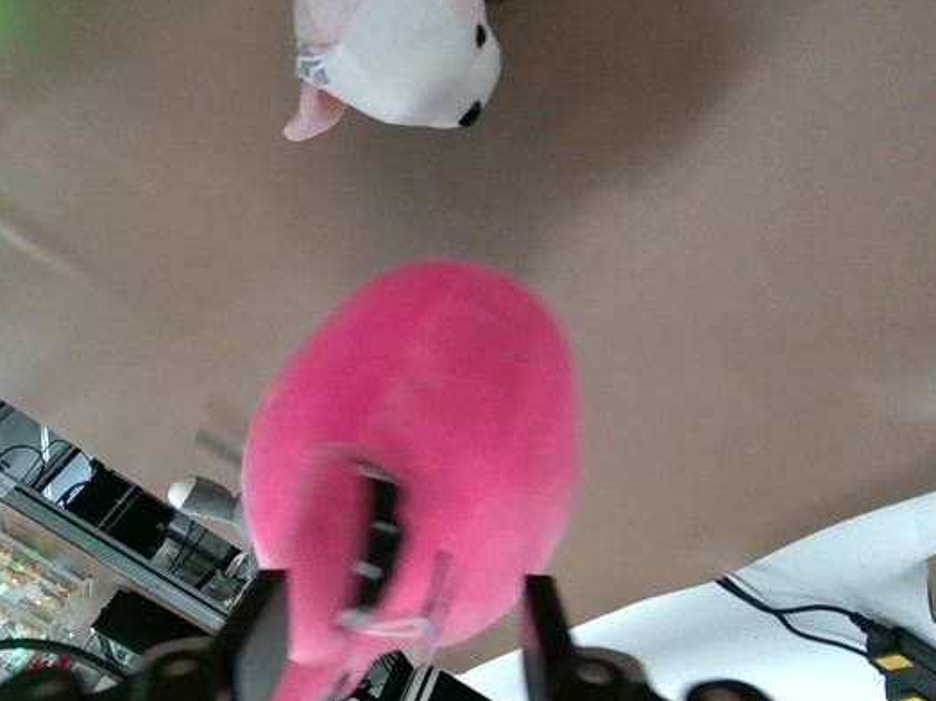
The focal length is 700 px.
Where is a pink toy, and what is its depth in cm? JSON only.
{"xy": [392, 29], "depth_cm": 31.3}
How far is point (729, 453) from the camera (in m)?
0.635
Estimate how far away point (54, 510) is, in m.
1.665
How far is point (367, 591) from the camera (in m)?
0.210
